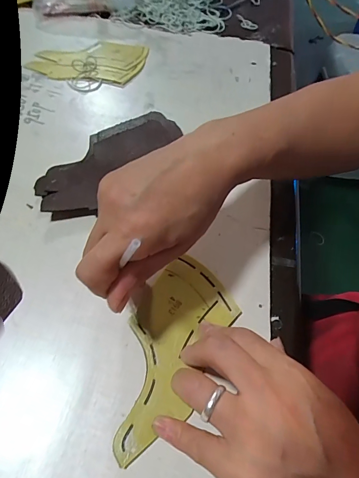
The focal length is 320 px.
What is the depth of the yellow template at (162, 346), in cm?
24.4
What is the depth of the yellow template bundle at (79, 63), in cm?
45.1
